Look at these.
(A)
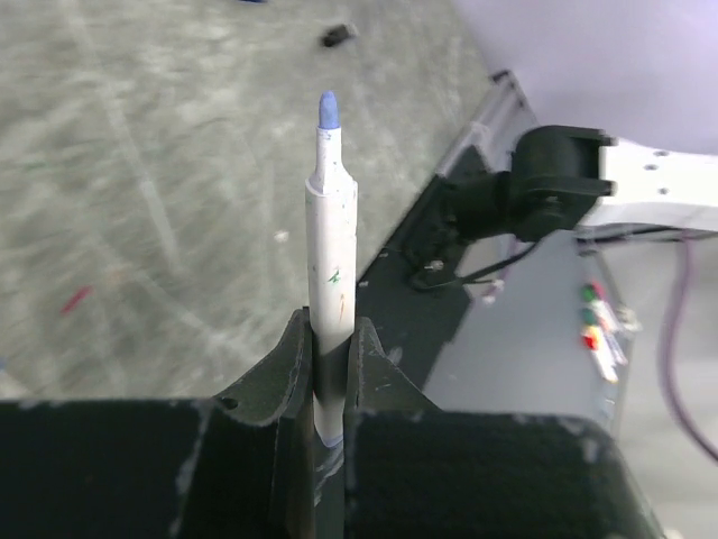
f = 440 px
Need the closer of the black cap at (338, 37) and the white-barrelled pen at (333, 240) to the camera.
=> white-barrelled pen
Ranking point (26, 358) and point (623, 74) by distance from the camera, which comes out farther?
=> point (623, 74)
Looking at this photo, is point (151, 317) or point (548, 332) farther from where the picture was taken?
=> point (548, 332)
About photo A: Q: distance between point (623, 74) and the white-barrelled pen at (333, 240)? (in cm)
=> 63.0
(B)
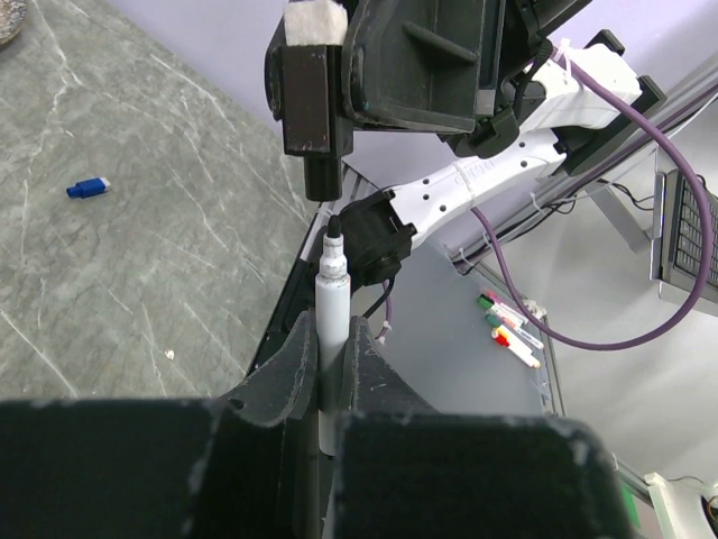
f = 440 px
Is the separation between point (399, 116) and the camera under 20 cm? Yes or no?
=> yes
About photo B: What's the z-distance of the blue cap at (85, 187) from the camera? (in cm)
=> 42.2
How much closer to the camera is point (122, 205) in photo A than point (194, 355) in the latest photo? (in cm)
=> 16.3
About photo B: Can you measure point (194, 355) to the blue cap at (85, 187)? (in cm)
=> 19.5
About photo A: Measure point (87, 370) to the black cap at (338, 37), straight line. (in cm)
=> 32.2
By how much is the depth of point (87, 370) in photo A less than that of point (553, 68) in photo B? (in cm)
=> 10.9
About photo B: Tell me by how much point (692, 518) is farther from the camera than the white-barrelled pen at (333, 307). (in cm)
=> 61.5
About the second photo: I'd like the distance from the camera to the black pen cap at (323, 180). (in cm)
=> 9.8
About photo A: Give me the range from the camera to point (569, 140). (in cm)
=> 36.3
